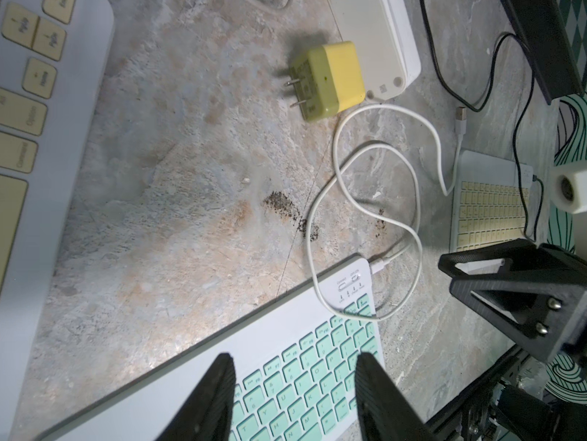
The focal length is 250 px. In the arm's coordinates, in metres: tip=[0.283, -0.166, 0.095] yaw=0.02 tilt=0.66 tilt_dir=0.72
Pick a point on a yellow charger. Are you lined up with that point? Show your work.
Yellow charger: pixel (325, 71)
Where the gripper would land, going straight down: (227, 294)
Gap right in the image ≈ 0.061 m
Gap up in the image ≈ 0.143 m
Image right, in the arm's axes = (cos(yaw), sin(yaw)) = (cos(0.02), sin(0.02)) = (1.000, 0.020)
Image up, in the arm's axes = (-sin(yaw), cos(yaw)) = (-0.020, 1.000)
Move = gap right × image right + gap up × image up = 0.061 × (1.000, 0.020) + 0.143 × (-0.020, 1.000) = (0.058, 0.144) m
Goal = tip + move = (0.283, -0.166) + (0.058, 0.144) = (0.341, -0.022) m
Distance to move = √(0.058² + 0.144²) = 0.155 m
Lined up (within 0.02 m)? 0.155 ≥ 0.02, so no
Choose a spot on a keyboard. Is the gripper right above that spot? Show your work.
Keyboard: pixel (27, 51)
Where the gripper would land, going straight down: (227, 294)
Gap right in the image ≈ -0.092 m
Gap up in the image ≈ 0.124 m
Image right, in the arm's axes = (cos(yaw), sin(yaw)) = (cos(0.02), sin(0.02)) = (1.000, 0.020)
Image up, in the arm's axes = (-sin(yaw), cos(yaw)) = (-0.020, 1.000)
Move = gap right × image right + gap up × image up = -0.092 × (1.000, 0.020) + 0.124 × (-0.020, 1.000) = (-0.094, 0.122) m
Goal = tip + move = (0.283, -0.166) + (-0.094, 0.122) = (0.189, -0.044) m
Distance to move = √((-0.094)² + 0.122²) = 0.154 m
Lined up (within 0.02 m)? 0.154 ≥ 0.02, so no
